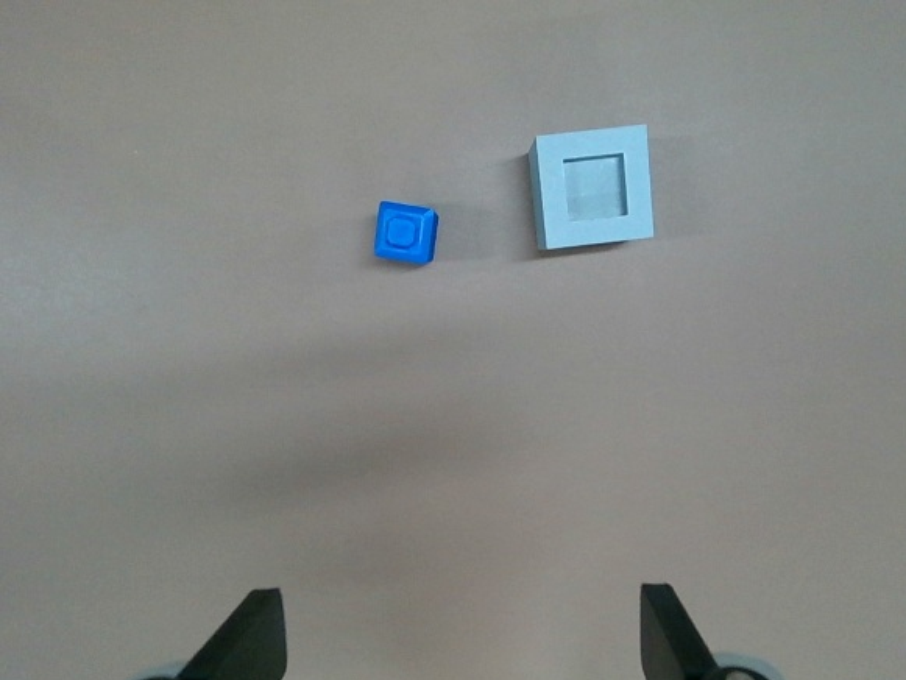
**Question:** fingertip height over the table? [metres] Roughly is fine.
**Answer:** 0.44 meters.

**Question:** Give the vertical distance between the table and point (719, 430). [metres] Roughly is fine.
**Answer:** 0.00 meters.

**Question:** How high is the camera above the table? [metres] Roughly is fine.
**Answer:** 0.58 meters.

